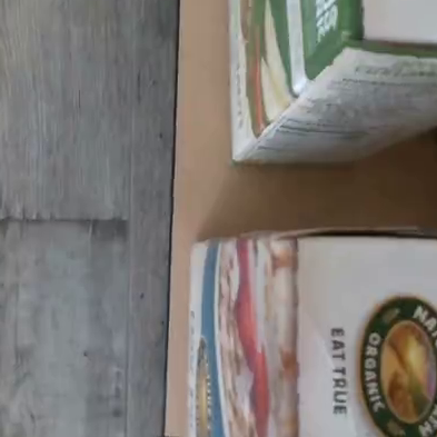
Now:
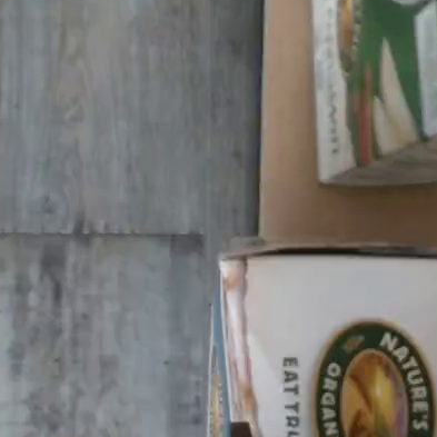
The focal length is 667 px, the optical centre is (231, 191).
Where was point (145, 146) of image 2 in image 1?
[66, 128]
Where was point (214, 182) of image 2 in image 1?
[138, 167]
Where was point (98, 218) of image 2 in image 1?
[15, 202]
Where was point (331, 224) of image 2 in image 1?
[247, 204]
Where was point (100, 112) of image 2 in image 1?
[19, 93]
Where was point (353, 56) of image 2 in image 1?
[248, 21]
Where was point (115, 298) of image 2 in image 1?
[32, 286]
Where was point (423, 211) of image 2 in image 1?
[340, 192]
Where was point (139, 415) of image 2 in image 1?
[56, 407]
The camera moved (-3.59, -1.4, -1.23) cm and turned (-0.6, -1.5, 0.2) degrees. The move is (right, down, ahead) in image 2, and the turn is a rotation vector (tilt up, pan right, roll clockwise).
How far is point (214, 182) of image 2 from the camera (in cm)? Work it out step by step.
Same point in image 1: (138, 167)
Lens distortion: small
With the camera's turn undone = (138, 167) rotated by (0.6, 1.5, -0.2) degrees = (156, 160)
Parallax in x = 156 − 214 = -58 px
Pixels from centre = 156 − 231 = -75 px
Depth = (focal length × move right − pixels from centre × move ahead) ÷ parallax = (667 × (-3.59) − (-75) × (-1.23)) ÷ (-58) = (-2394.53 − 92.25) ÷ (-58) = -2486.78 ÷ (-58) = 42.9 cm
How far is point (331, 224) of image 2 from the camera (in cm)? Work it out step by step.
Same point in image 1: (247, 204)
Lens distortion: small
With the camera's turn undone = (247, 204) rotated by (0.6, 1.5, -0.2) degrees = (265, 197)
Parallax in x = 265 − 331 = -66 px
Pixels from centre = 265 − 231 = 34 px
Depth = (focal length × move right − pixels from centre × move ahead) ÷ parallax = (667 × (-3.59) − 34 × (-1.23)) ÷ (-66) = (-2394.53 − (-41.82)) ÷ (-66) = -2352.71 ÷ (-66) = 35.6 cm
